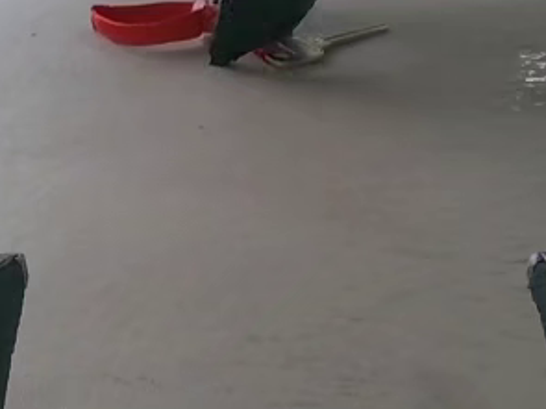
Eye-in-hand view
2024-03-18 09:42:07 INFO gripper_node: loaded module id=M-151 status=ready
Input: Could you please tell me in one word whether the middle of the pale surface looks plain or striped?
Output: Plain
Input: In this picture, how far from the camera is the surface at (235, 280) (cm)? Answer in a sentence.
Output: In camera coordinates, the surface at (235, 280) has a depth of 17.4 cm.
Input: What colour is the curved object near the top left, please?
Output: Bright red
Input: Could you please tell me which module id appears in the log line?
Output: M-151
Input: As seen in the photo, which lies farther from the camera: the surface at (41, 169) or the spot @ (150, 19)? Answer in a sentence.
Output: Ranking the surface at (41, 169) and the spot @ (150, 19) by depth, the farther comes out as the spot @ (150, 19).
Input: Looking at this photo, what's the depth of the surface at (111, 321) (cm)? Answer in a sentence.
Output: The surface at (111, 321) lies at roughly 16.5 cm from the camera.
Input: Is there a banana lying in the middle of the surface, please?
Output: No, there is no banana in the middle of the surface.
